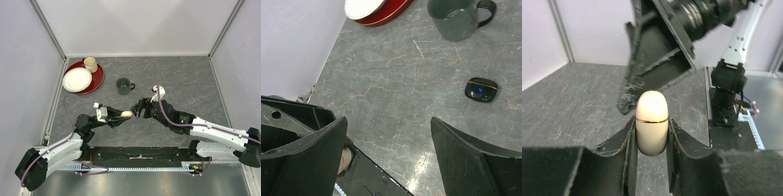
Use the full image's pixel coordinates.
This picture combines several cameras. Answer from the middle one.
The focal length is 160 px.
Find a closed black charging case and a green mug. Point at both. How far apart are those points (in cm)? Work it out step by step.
Closed black charging case: pixel (481, 90), depth ≈ 29.3 cm
Green mug: pixel (458, 16), depth ≈ 28.6 cm
Difference in the image plane ≈ 14.0 cm
Depth difference = 29.3 − 28.6 = 0.7 cm
Straight-line distance = √(difference in the image plane² + depth difference²) = √(14.0² + 0.7²) = 14.0 cm
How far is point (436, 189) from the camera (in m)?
0.312
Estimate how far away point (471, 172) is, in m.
0.076
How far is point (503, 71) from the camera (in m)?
0.301
